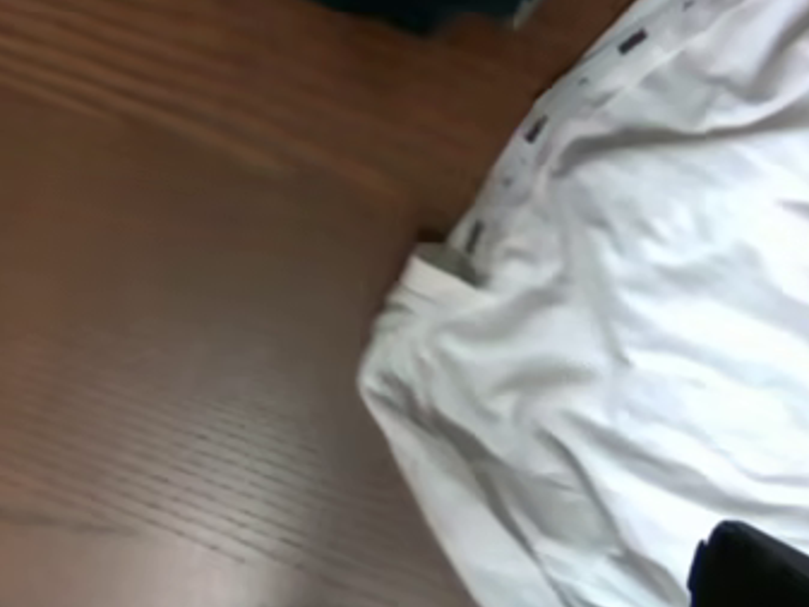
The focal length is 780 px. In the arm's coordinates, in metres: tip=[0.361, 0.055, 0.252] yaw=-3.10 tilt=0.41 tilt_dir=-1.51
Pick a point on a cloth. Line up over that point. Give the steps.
Cloth: pixel (740, 317)
Spot straight below the gripper: (328, 339)
Offset right in the image ≈ 0.188 m
Offset up in the image ≈ 0.013 m
Image right, in the arm's axes = (cos(yaw), sin(yaw)) = (cos(-3.10), sin(-3.10)) = (-0.999, -0.042)
Image up, in the arm's axes = (-sin(yaw), cos(yaw)) = (0.042, -0.999)
Move = offset right × image right + offset up × image up = 0.188 × (-0.999, -0.042) + 0.013 × (0.042, -0.999) = (-0.187, -0.021) m
Target = tip + move = (0.361, 0.055) + (-0.187, -0.021) = (0.174, 0.034) m
Length of the move = √((-0.187)² + (-0.021)²) = 0.188 m
Lined up to begin with (within 0.02 m)? 0.188 ≥ 0.02, so no
